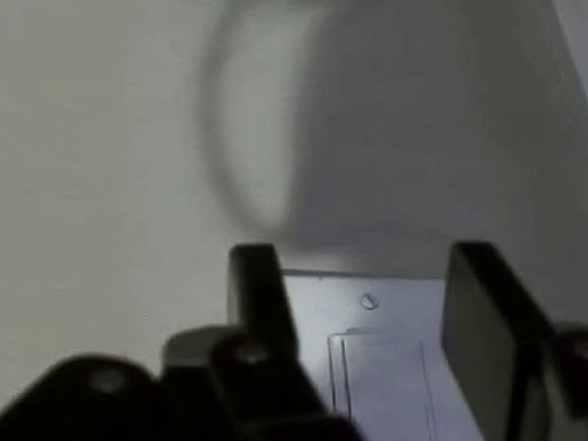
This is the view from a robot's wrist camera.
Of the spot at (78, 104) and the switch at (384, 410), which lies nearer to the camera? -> The switch at (384, 410)
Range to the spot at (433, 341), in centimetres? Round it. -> 36 centimetres
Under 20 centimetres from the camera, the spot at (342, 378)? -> No
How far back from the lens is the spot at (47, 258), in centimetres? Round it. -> 37 centimetres
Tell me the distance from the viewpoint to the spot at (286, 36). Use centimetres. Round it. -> 48 centimetres
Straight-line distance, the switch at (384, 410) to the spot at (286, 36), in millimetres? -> 208 millimetres
